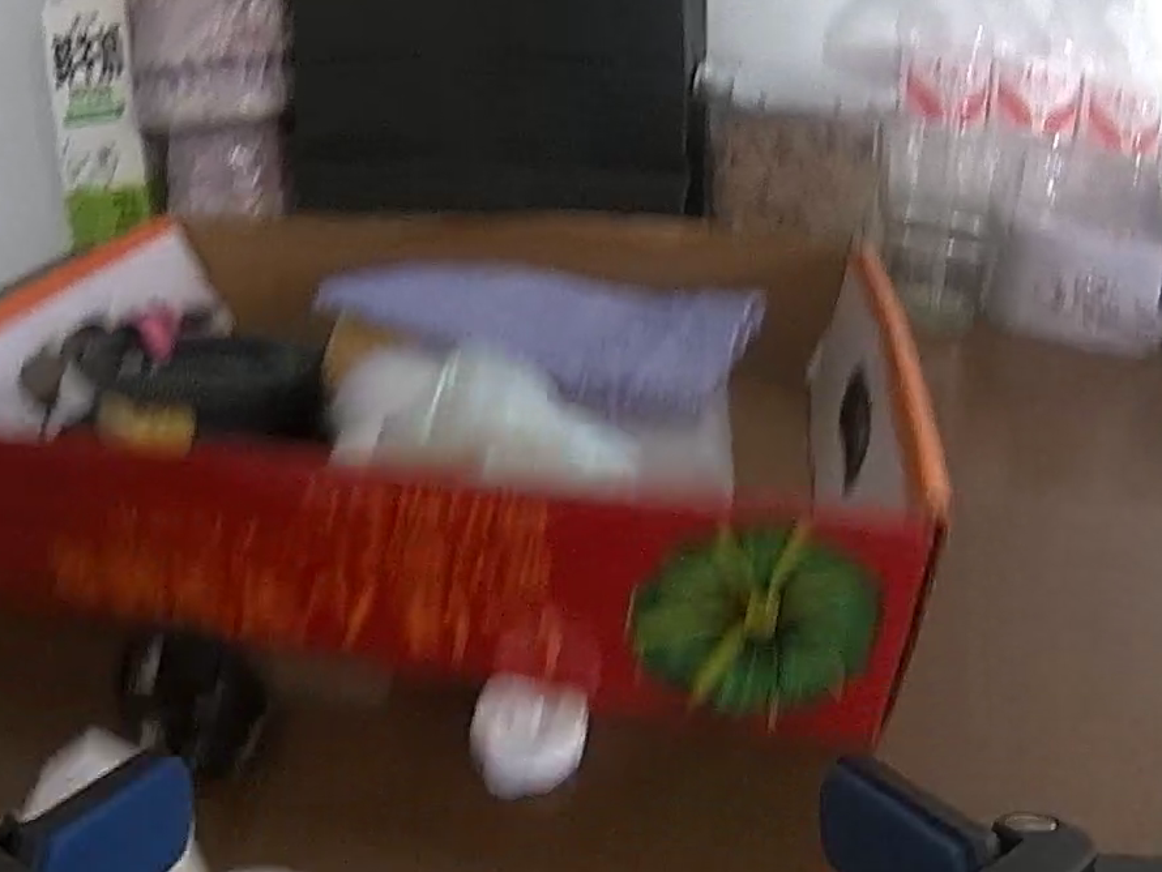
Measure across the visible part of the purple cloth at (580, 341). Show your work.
True size ~ 12.7 cm
Opposite edges: (364, 320), (738, 358)
Size in the image = sqrt((738 - 364)**2 + (358 - 320)**2) = 376 px
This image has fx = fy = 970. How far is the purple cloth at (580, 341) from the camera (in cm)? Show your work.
Distance = focal length * true size / size in the image = 970 * 12.7 / 376 = 32.8 cm
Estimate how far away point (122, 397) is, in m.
0.300
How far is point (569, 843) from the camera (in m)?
0.216
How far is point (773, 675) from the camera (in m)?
0.226
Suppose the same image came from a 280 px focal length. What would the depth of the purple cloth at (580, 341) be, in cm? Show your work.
Distance = focal length * true size / size in the image = 280 * 12.7 / 376 = 9.5 cm
